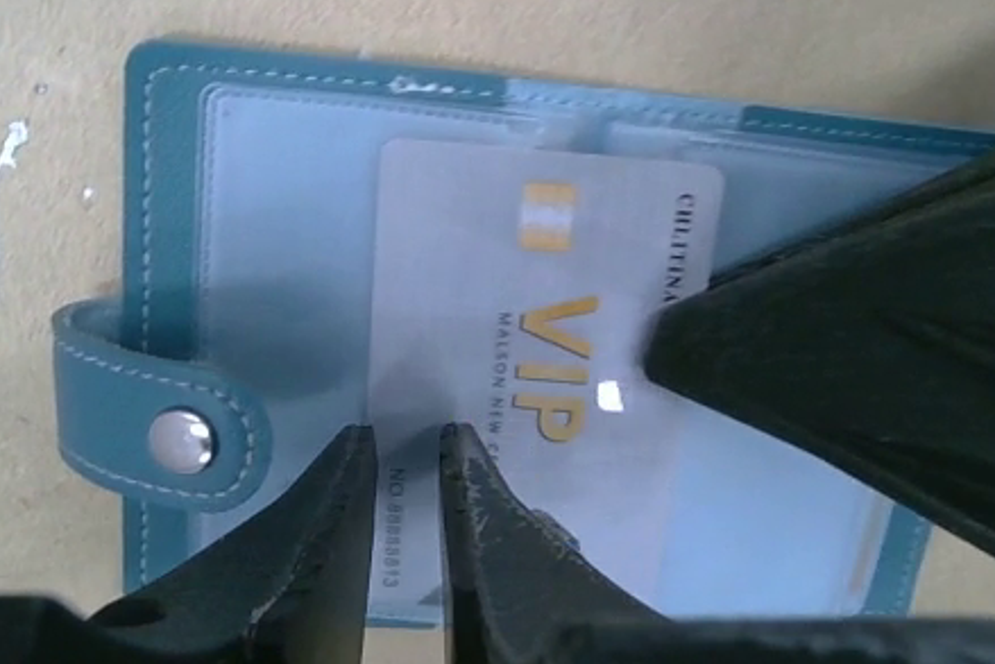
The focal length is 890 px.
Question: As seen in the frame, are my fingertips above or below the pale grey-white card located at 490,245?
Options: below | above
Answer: below

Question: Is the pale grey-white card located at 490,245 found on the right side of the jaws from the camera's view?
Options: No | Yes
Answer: Yes

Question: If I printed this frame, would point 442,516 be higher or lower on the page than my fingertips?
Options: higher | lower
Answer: lower

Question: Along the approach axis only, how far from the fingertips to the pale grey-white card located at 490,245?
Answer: 2.3 cm

